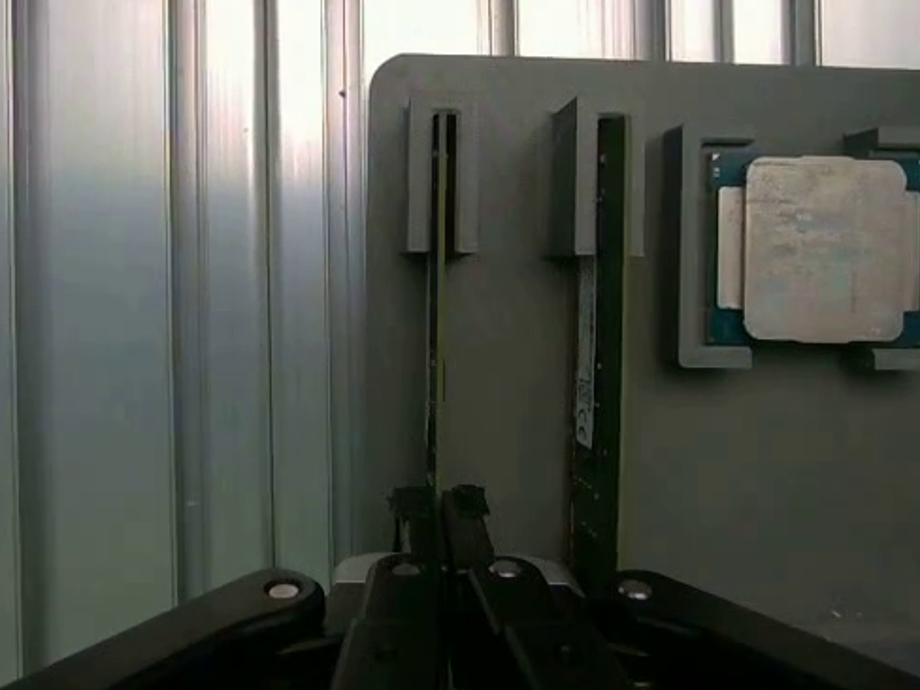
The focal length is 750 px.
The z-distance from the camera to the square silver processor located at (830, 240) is 17.1 centimeters.
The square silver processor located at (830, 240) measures 4.2 centimeters across.
